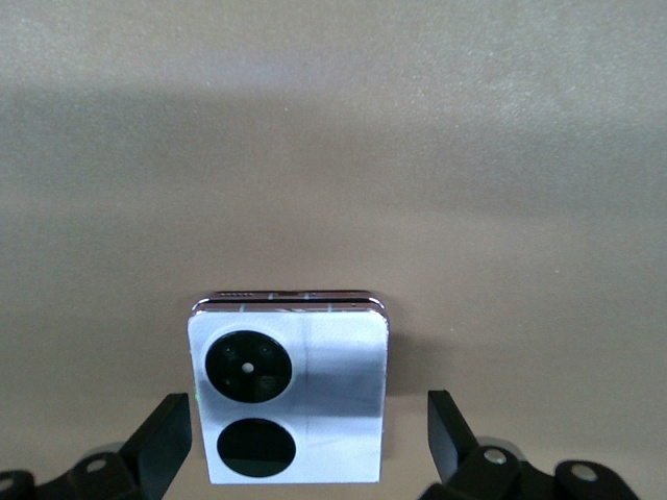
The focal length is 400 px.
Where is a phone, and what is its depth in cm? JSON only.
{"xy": [290, 364], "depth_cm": 14.4}
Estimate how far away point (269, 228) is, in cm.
14.6
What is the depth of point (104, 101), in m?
0.130
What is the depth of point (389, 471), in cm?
18.6
